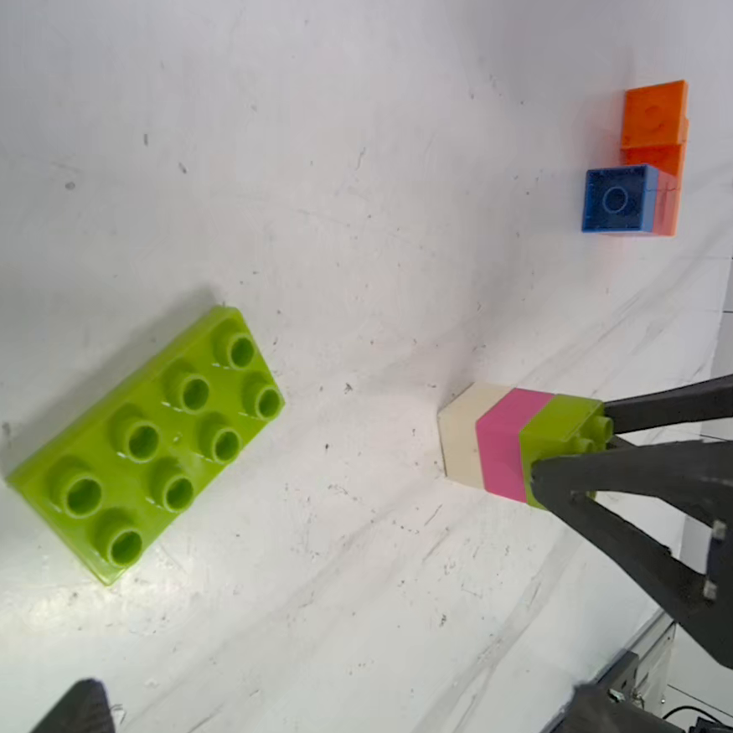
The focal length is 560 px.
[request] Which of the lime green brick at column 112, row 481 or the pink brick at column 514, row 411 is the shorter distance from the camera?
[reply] lime green brick
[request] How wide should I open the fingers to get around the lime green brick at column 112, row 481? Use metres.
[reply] 0.03
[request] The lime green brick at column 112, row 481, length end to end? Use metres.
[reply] 0.06
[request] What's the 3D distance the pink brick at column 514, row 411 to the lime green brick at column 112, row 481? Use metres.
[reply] 0.16
